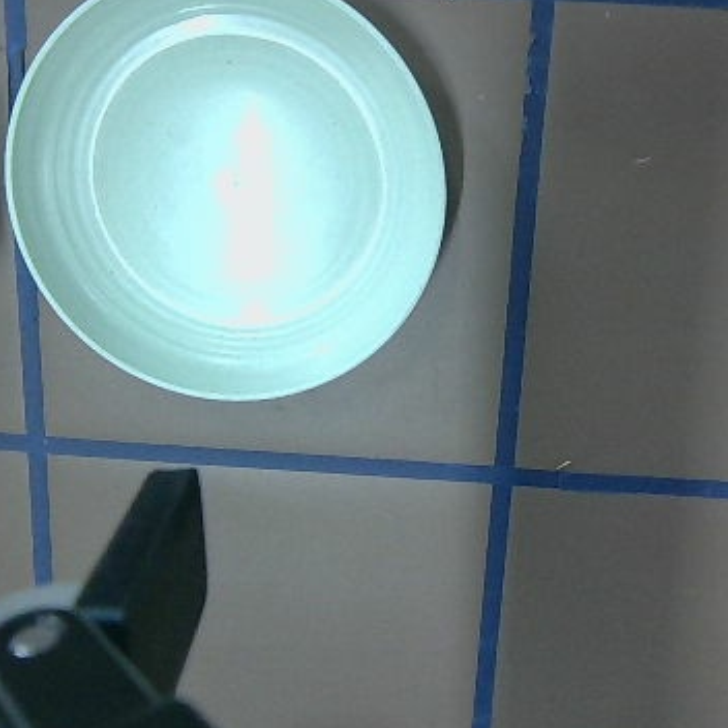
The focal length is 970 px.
Width of the plate at (228, 183) greater than 400 millimeters? -> No
